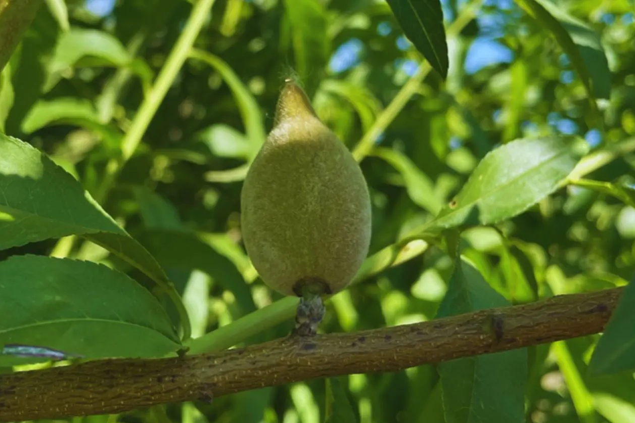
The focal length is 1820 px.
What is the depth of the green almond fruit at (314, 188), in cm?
29.0
